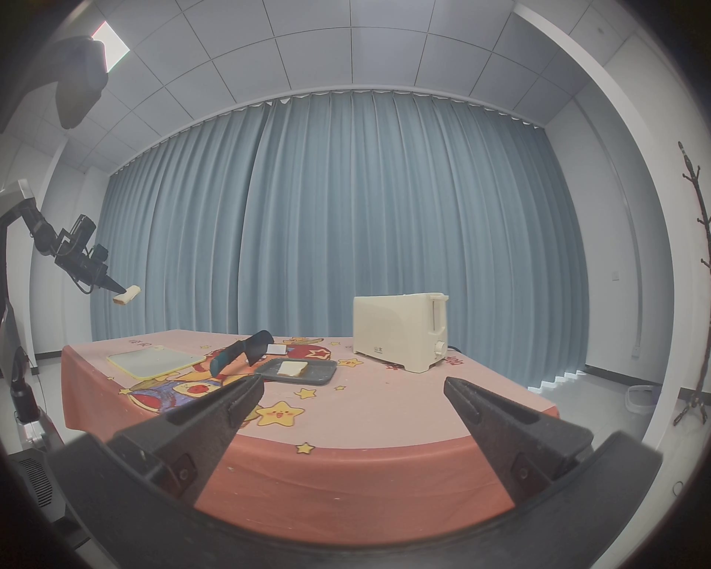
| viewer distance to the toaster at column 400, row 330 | 394 mm. |
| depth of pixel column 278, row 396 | 272 mm. |
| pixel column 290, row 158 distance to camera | 1336 mm. |
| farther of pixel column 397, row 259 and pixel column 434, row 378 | Pixel column 397, row 259. |
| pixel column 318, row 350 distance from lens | 555 mm. |
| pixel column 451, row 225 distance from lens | 1284 mm. |
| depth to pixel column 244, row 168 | 1307 mm. |
